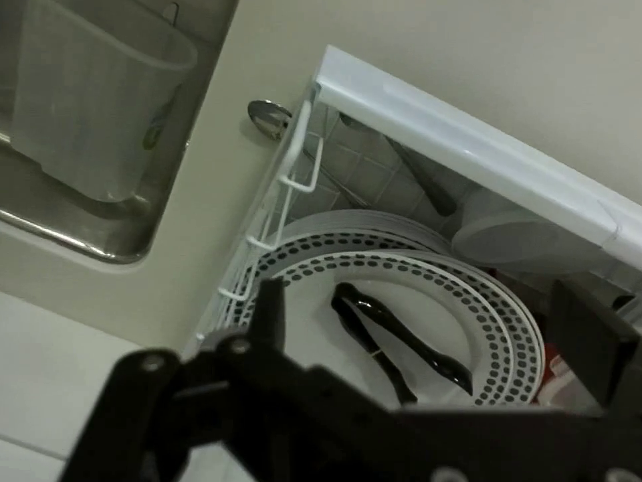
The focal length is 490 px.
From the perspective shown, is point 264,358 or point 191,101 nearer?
point 264,358

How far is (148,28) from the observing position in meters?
0.530

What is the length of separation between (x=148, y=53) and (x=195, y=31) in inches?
2.44

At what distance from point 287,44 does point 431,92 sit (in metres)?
0.123

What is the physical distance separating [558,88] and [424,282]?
192mm

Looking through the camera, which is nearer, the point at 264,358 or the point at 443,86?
the point at 264,358

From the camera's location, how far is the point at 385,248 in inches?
17.00

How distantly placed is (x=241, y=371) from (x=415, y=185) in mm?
377

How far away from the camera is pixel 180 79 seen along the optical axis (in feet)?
1.614

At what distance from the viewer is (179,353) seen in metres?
0.585

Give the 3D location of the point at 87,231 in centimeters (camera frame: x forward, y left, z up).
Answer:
(55.6, 26.4, 1.1)

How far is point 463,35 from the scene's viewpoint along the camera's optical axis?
1.252 feet

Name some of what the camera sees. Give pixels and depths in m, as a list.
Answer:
- dot-rimmed top plate (445,311): 0.441 m

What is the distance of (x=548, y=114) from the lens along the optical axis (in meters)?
0.410

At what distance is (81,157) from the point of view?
0.537 metres

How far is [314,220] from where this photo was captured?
439 millimetres

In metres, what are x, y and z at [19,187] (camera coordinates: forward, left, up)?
(0.557, 0.341, 0.060)

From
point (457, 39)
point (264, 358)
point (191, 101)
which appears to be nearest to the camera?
point (264, 358)
